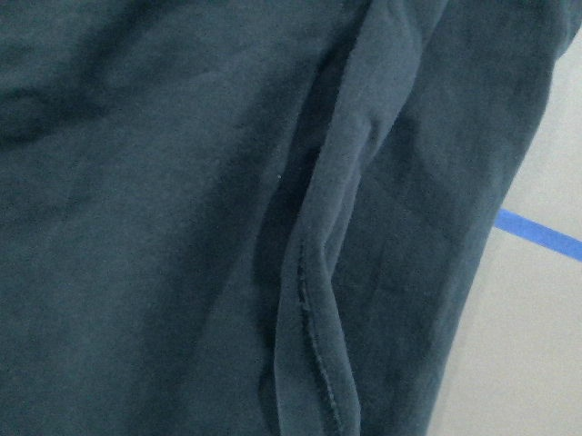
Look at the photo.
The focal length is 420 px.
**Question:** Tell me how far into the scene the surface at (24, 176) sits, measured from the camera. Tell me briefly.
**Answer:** The camera is 14.6 centimeters from the surface at (24, 176).

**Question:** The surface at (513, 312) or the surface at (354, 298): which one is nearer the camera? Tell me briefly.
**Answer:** The surface at (354, 298), I think.

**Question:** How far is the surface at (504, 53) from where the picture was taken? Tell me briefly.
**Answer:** Its depth is about 18.1 centimeters.

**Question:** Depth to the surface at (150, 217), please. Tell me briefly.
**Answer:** I'd estimate 14.9 centimeters.

